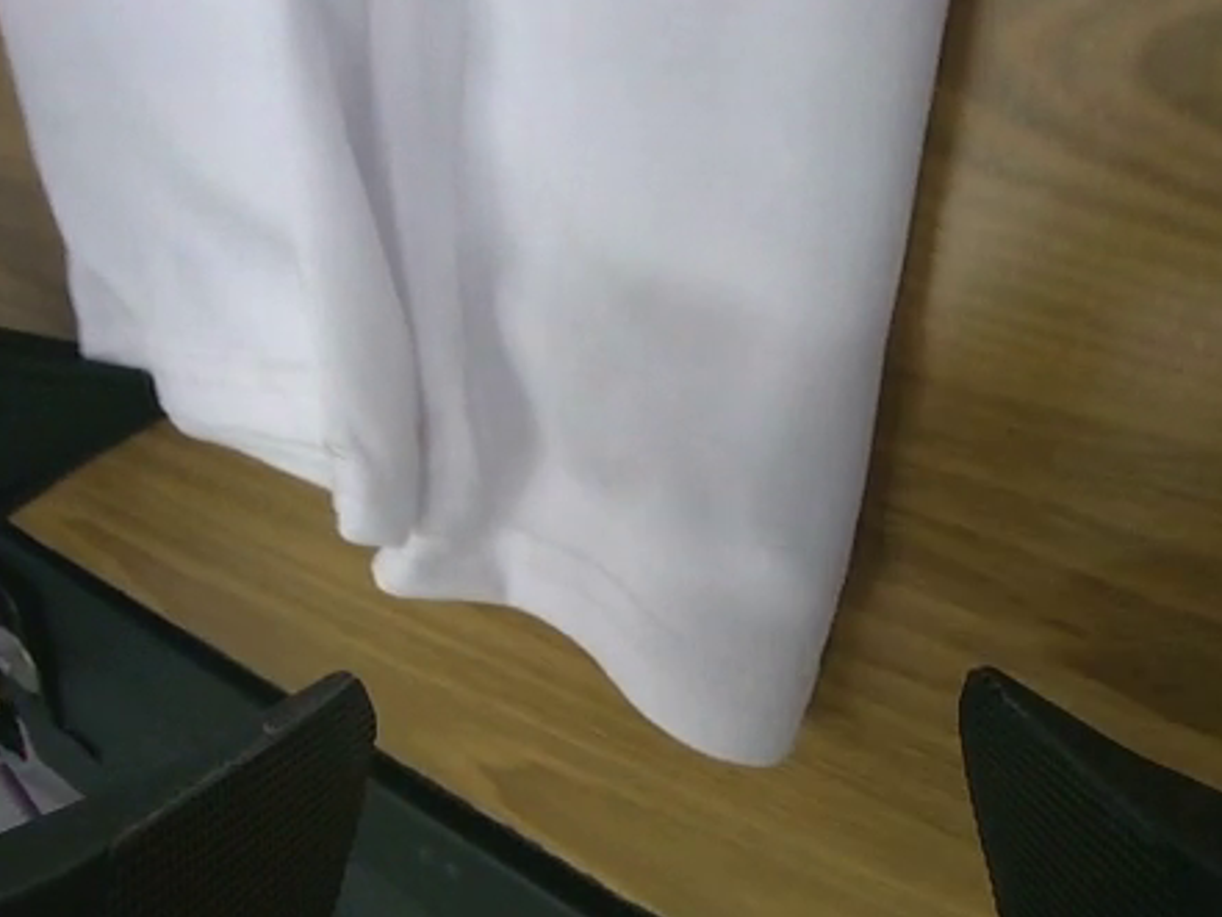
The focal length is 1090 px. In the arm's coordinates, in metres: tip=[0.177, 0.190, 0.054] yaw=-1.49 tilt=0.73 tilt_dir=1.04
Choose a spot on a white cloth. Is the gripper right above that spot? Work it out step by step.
White cloth: pixel (483, 200)
Spot straight below the gripper: (782, 601)
Error right in the image ≈ -0.063 m
Error up in the image ≈ 0.055 m
Image right, in the arm's axes = (cos(yaw), sin(yaw)) = (cos(-1.49), sin(-1.49)) = (0.081, -0.997)
Image up, in the arm's axes = (-sin(yaw), cos(yaw)) = (0.997, 0.081)
Move = error right × image right + error up × image up = -0.063 × (0.081, -0.997) + 0.055 × (0.997, 0.081) = (0.050, 0.067) m
Target = tip + move = (0.177, 0.190) + (0.050, 0.067) = (0.227, 0.257) m
Distance to move = √(0.050² + 0.067²) = 0.084 m
Lined up (within 0.02 m)? 0.084 ≥ 0.02, so no
